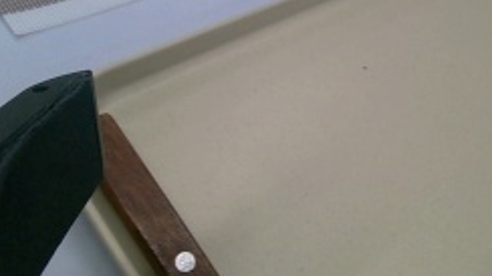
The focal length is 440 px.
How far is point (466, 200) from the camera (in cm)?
18.5
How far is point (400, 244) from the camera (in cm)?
16.4
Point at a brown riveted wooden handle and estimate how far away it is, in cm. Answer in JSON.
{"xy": [150, 216], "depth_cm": 13.5}
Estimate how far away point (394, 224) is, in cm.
16.9
